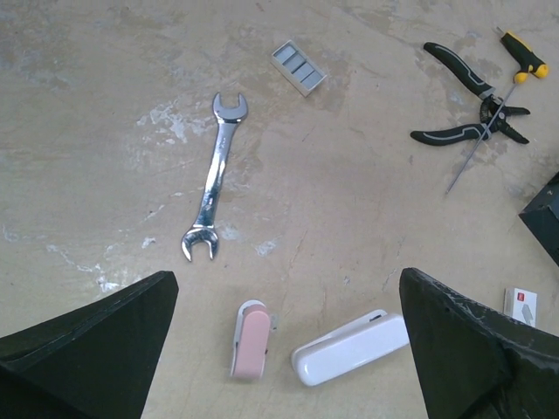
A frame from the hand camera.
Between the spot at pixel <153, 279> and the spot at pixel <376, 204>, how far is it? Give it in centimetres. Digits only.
30.2
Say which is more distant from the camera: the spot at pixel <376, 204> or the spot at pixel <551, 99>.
spot at pixel <551, 99>
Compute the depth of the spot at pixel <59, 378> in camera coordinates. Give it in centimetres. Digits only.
8.1
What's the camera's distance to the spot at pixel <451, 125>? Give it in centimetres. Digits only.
43.3
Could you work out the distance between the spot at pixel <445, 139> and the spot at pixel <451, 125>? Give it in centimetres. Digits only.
3.0
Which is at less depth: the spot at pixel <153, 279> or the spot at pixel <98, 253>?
spot at pixel <153, 279>
